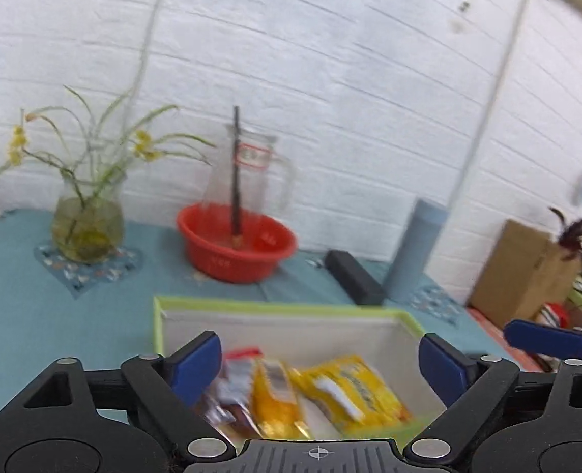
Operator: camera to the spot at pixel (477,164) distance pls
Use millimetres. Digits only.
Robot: 775
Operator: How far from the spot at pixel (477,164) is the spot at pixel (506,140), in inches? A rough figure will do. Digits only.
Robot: 4
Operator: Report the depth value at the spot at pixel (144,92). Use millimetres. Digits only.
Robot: 543
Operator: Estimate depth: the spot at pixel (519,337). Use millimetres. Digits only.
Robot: 190
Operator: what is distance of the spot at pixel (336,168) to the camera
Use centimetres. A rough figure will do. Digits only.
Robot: 69
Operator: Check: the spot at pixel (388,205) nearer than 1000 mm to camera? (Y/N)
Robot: Y
